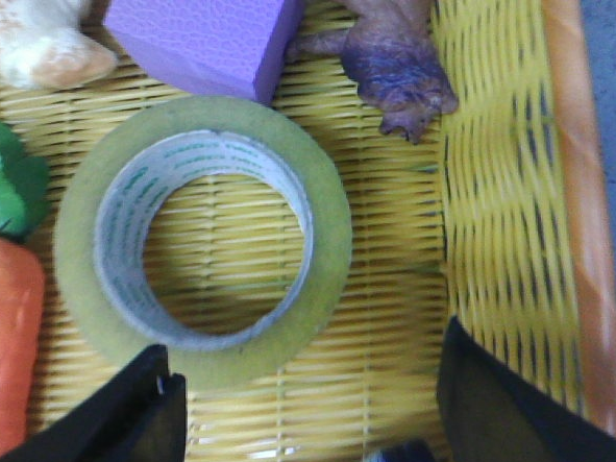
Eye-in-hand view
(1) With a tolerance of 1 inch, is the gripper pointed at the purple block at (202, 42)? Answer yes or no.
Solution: no
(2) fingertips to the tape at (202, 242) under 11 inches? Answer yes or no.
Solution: yes
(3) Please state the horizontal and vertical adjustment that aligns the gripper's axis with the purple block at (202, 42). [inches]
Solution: Go 1.6 inches to the left and 2.8 inches up.
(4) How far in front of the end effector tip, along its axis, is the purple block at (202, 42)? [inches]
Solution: Roughly 4.3 inches ahead of the tips.
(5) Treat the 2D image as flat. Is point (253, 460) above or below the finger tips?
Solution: Point (253, 460) appears below the finger tips in the 2D image.
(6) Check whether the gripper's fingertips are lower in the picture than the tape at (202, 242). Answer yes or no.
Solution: Yes.
